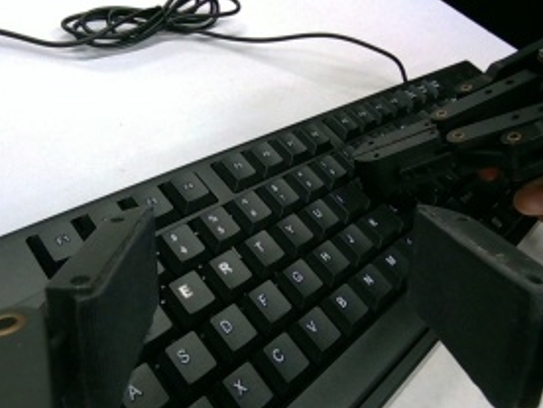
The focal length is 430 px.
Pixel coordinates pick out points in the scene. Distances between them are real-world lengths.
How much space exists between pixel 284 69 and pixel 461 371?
0.225 meters

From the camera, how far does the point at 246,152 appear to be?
0.691ft

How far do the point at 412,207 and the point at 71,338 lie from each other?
0.194 m

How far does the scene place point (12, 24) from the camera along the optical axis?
0.821 ft

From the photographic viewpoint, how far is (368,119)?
26.5 cm

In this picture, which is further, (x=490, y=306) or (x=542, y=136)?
(x=542, y=136)

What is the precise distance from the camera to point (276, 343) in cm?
15.3

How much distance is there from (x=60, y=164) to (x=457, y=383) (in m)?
0.207

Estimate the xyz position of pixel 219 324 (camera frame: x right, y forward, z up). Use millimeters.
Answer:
(-19, 150, -42)

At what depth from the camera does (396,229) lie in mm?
214

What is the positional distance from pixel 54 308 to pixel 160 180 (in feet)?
0.396

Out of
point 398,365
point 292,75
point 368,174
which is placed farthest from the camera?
point 292,75

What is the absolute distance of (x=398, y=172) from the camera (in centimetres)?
20.9

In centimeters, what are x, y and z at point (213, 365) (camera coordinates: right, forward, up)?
(-1.9, 14.0, -5.4)

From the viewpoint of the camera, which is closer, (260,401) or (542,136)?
(260,401)

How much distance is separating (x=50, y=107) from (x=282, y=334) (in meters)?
0.166

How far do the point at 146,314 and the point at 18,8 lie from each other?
0.261 metres

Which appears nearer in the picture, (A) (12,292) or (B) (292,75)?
(A) (12,292)

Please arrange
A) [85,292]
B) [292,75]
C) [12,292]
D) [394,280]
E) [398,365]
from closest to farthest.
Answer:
[85,292] → [12,292] → [398,365] → [394,280] → [292,75]

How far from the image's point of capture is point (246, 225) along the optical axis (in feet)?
0.603

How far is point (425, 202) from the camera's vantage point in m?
0.235

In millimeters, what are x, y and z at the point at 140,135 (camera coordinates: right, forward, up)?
(-71, 227, 37)

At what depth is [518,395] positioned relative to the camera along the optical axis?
0.072 metres
